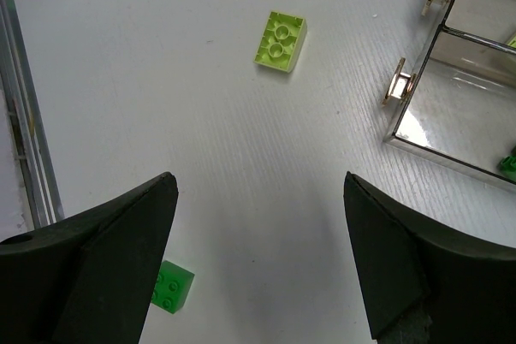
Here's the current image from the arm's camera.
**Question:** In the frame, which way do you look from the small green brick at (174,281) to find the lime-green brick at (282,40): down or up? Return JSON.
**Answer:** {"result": "up"}

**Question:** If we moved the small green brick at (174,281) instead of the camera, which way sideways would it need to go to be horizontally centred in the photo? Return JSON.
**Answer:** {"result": "right"}

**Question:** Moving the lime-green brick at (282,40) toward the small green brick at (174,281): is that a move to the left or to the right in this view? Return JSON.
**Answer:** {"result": "left"}

